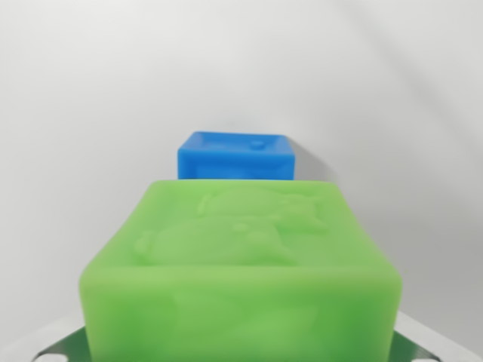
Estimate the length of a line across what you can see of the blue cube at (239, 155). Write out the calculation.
True span ≈ 5.3 cm
Edge pixels: (178, 155), (294, 156)
Apparent span = √((294 − 178)² + (156 − 155)²) = 116 px
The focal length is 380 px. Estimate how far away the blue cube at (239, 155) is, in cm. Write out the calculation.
Depth = focal length × true span / apparent span = 380 × 5.3 / 116 = 17.4 cm
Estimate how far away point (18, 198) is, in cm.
22.7
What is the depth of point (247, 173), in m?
0.175
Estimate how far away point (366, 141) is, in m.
0.221
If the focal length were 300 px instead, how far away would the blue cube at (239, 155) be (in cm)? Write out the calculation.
Depth = focal length × true span / apparent span = 300 × 5.3 / 116 = 13.7 cm
